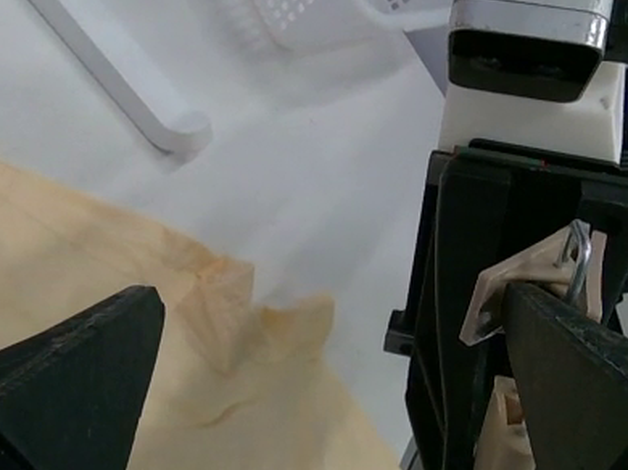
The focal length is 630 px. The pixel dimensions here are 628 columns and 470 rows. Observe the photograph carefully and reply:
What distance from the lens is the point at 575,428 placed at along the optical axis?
0.10m

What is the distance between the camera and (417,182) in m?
0.65

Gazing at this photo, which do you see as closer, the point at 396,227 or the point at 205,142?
the point at 205,142

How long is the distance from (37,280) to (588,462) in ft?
0.92

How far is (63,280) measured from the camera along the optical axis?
324 millimetres

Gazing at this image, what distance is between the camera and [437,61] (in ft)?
2.58

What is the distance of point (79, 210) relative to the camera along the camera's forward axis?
1.131 feet

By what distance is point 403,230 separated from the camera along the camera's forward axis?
58.7 centimetres

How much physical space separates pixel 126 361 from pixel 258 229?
0.32 meters

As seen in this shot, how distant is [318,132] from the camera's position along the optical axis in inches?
21.47

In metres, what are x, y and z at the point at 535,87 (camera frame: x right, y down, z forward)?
(0.066, -0.044, 0.184)

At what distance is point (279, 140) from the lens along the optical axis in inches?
19.79

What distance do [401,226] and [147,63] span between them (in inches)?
11.15

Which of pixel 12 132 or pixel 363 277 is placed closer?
pixel 12 132

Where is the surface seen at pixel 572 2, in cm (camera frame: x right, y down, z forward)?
(6.8, -6.1, 16.0)

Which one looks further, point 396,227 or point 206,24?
point 396,227

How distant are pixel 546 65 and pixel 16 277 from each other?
0.841 ft

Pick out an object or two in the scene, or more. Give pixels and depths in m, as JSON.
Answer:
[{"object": "clip", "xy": [533, 264], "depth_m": 0.148}]
